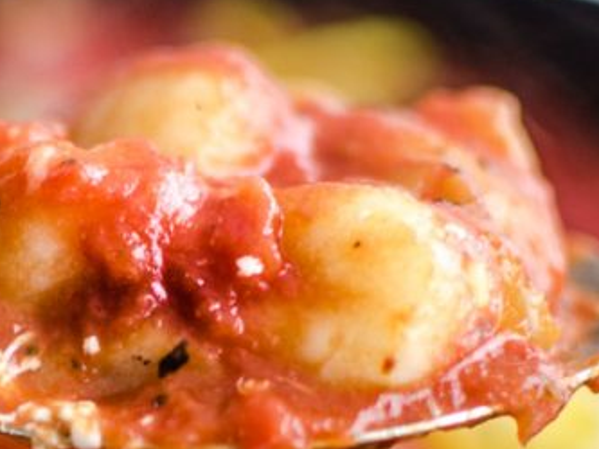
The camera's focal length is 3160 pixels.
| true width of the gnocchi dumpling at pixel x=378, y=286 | 2 centimetres |
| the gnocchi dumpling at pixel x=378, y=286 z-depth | 29 centimetres |
